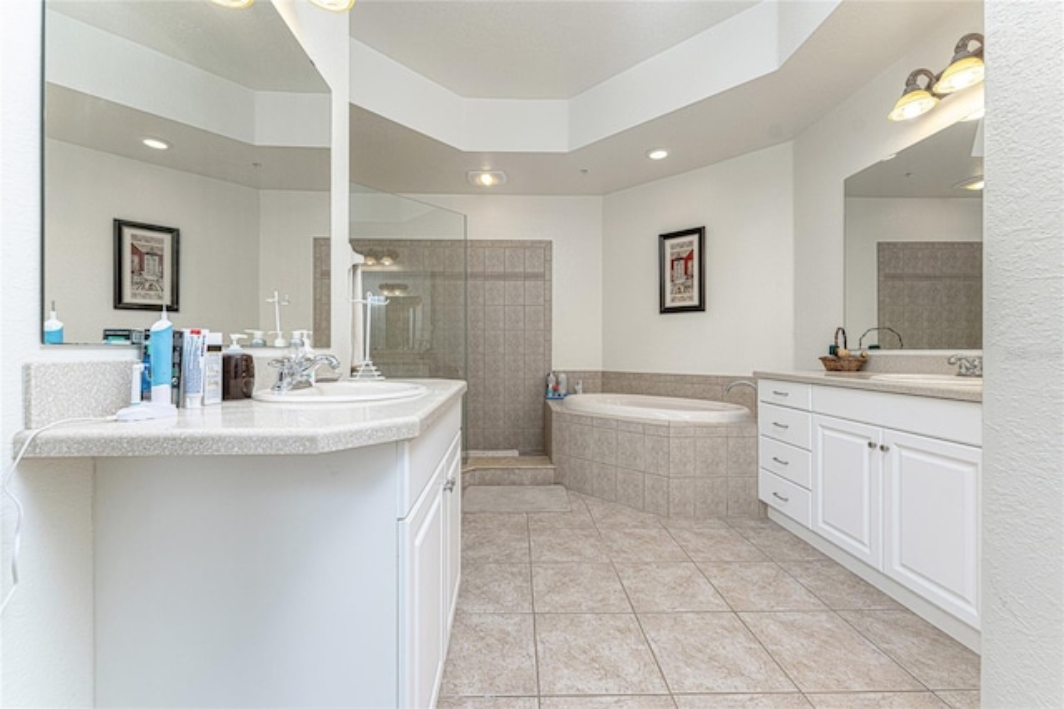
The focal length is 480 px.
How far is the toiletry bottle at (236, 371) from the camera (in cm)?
124.1
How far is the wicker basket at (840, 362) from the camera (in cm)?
257.0
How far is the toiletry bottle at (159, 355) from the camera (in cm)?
99.2
